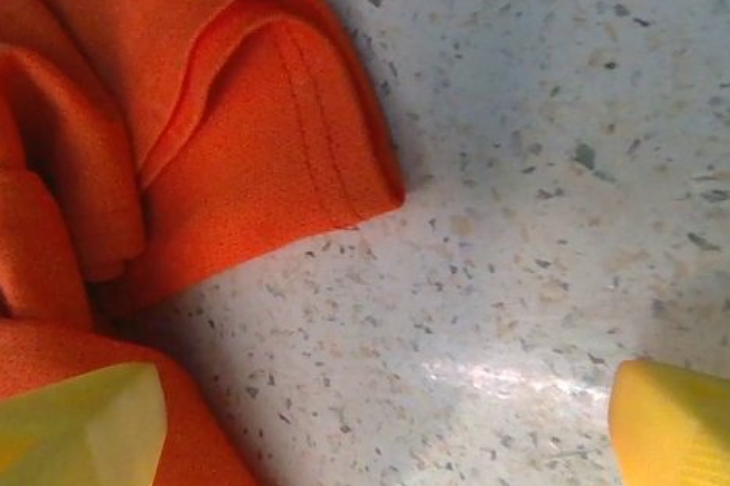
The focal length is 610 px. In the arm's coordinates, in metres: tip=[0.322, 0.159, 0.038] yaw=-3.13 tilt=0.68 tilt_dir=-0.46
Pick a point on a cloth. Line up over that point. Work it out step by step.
Cloth: at (145, 114)
Where the gripper would land: (473, 328)
Offset right in the picture ≈ -0.083 m
Offset up in the picture ≈ 0.038 m
Picture right, in the arm's axes = (cos(yaw), sin(yaw)) = (cos(-3.13), sin(-3.13)) = (-1.000, -0.012)
Picture up, in the arm's axes = (-sin(yaw), cos(yaw)) = (0.012, -1.000)
Move = offset right × picture right + offset up × picture up = -0.083 × (-1.000, -0.012) + 0.038 × (0.012, -1.000) = (0.083, -0.037) m
Goal = tip + move = (0.322, 0.159) + (0.083, -0.037) = (0.405, 0.122) m
Length of the move = √(0.083² + (-0.037)²) = 0.091 m
Lined up to begin with (within 0.02 m)? 0.091 ≥ 0.02, so no
